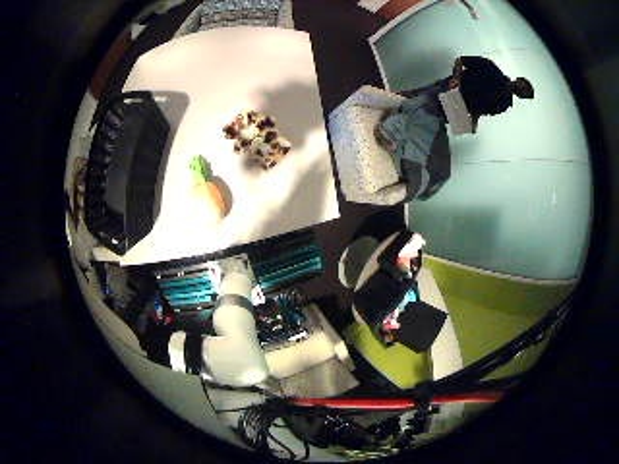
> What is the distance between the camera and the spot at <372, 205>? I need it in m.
About 1.585 meters.
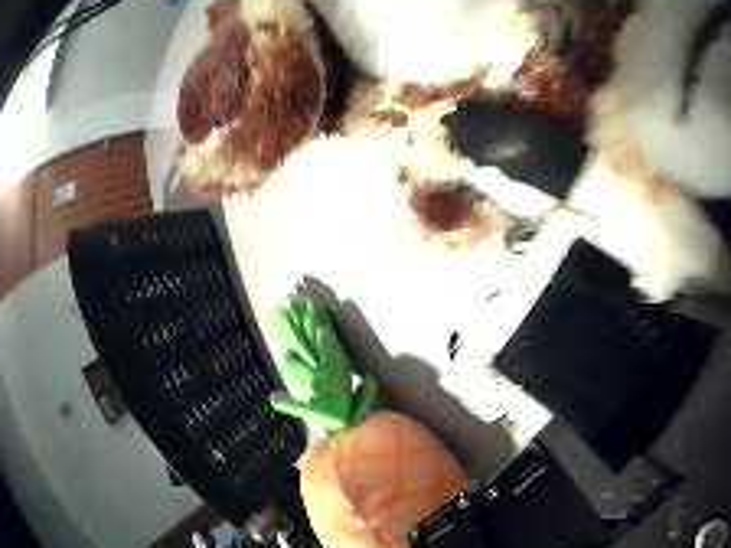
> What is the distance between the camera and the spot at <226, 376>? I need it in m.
About 0.210 meters.
